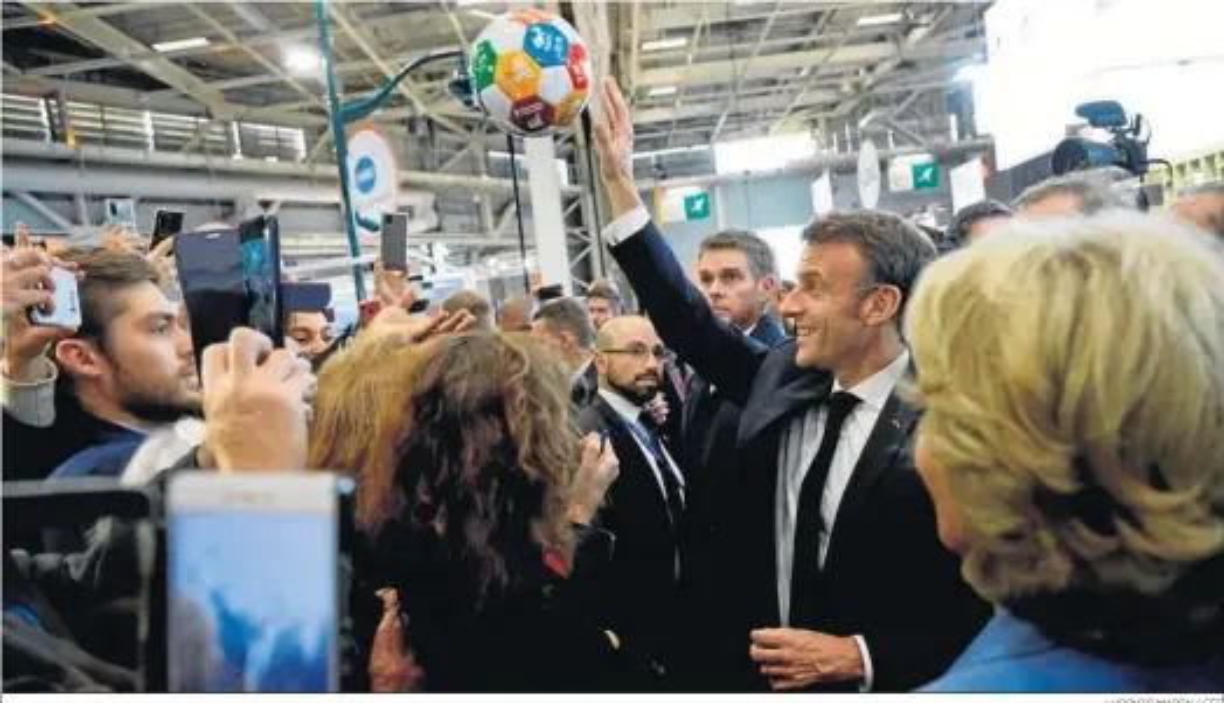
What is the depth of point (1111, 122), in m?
2.36
